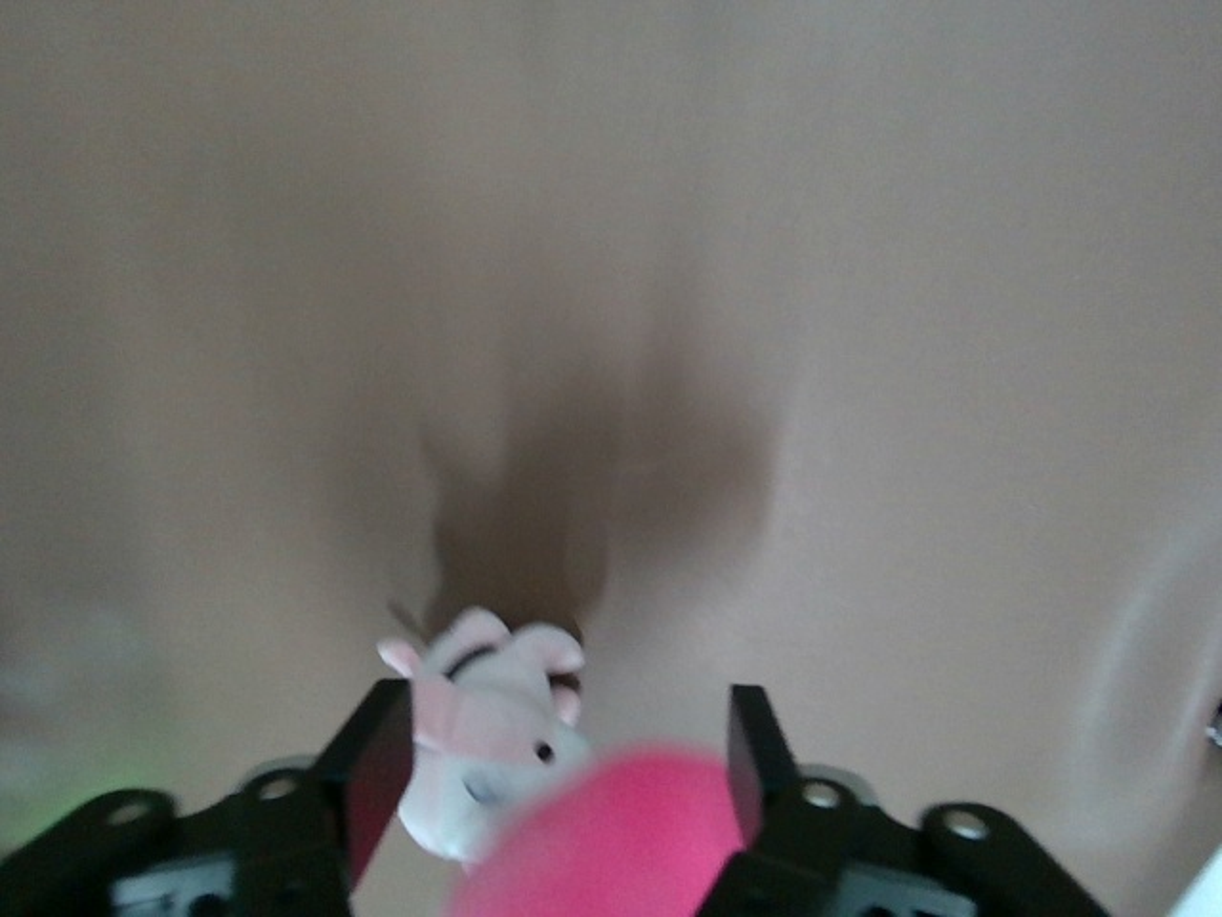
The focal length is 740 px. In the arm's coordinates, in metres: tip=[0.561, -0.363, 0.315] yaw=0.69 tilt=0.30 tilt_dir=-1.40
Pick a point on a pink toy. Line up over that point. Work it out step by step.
Pink toy: at (611, 841)
Spot straight below the gripper: (673, 407)
Error right in the picture: about 0.000 m
Error up in the picture: about -0.083 m
Picture right, in the arm's axes = (cos(yaw), sin(yaw)) = (cos(0.69), sin(0.69)) = (0.771, 0.637)
Picture up, in the arm's axes = (-sin(yaw), cos(yaw)) = (-0.637, 0.771)
Move = error right * picture right + error up * picture up = 0.000 * (0.771, 0.637) + (-0.083) * (-0.637, 0.771) = (0.053, -0.064) m
Target = tip + move = (0.561, -0.363) + (0.053, -0.064) = (0.614, -0.427) m
Length of the move = sqrt(0.053^2 + (-0.064)^2) = 0.083 m
Lined up already (within 0.02 m)? 0.083 >= 0.02, so no
